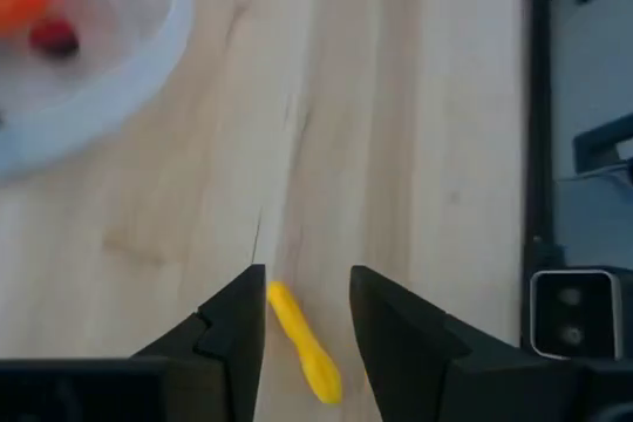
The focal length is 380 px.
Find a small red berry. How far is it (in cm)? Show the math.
Location: (53, 36)
Opposite edges: (29, 38), (77, 38)
Size in the image = 77 - 29 = 48 px
True size ≈ 2.6 cm
Distance = focal length · true size / size in the image = 380 · 2.6 / 48 = 20.6 cm
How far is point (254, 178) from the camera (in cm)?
22.3
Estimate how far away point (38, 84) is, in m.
0.208
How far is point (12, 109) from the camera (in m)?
0.203
